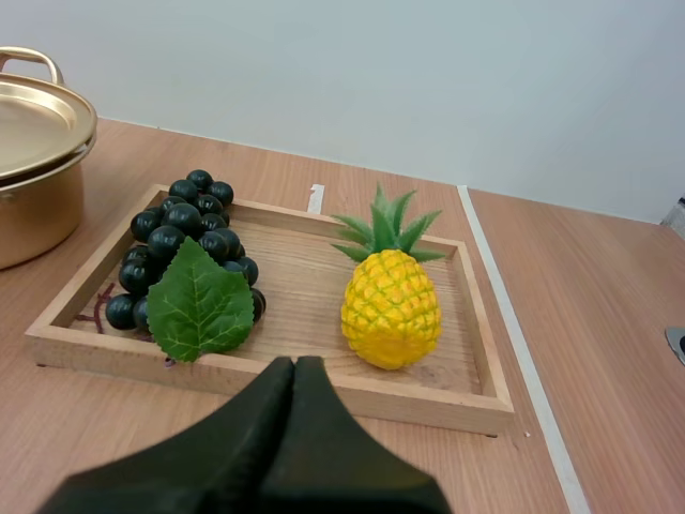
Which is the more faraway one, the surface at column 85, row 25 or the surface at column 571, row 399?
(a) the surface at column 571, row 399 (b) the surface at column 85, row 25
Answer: b
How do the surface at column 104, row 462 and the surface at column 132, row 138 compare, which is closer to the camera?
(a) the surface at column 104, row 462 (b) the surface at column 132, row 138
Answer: a
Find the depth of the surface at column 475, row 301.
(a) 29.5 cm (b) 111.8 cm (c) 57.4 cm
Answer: a
